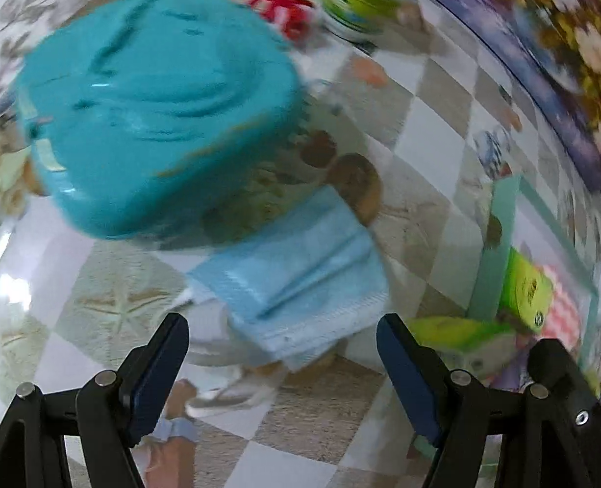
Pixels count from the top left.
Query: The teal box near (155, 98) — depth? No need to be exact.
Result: about 6 centimeters
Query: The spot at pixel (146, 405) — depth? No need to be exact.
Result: about 7 centimeters
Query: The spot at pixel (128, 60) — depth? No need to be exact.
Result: about 6 centimeters
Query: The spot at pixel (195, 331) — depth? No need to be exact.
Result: about 14 centimeters
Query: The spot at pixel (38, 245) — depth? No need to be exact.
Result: about 12 centimeters
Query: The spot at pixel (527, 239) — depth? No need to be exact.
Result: about 24 centimeters
